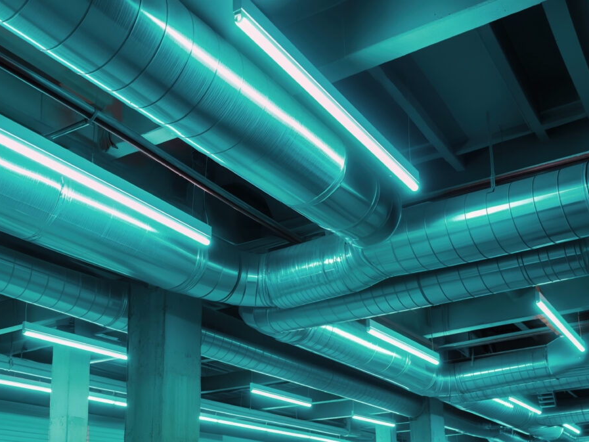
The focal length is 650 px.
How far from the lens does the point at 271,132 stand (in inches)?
193

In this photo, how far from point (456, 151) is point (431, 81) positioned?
1226 mm

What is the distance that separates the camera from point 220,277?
7792 millimetres

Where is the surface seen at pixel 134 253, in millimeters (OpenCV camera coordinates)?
(-1640, 331, 6647)

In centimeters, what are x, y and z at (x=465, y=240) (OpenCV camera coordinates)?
(173, 20, 657)

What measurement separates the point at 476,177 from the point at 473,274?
50.1 inches

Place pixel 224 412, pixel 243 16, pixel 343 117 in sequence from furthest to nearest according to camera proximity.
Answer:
1. pixel 224 412
2. pixel 343 117
3. pixel 243 16

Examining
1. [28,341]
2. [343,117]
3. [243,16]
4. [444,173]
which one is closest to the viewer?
[243,16]

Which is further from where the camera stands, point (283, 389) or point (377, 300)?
point (283, 389)

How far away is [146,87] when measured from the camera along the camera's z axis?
4245 millimetres

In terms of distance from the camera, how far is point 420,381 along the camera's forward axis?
498 inches

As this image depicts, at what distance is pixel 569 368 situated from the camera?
11.9 meters

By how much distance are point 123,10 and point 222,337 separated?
6.90 m

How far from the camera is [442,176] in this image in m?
8.07

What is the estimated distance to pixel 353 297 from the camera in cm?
852

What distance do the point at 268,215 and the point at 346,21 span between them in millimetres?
4065

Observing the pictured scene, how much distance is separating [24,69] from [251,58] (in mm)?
1811

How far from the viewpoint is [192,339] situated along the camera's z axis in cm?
890

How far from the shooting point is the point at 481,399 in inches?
547

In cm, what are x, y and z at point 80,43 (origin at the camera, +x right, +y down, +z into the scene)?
(-127, -105, 384)

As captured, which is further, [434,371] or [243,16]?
[434,371]

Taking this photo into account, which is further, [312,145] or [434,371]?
[434,371]

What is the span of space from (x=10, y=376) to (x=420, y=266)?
8.33m
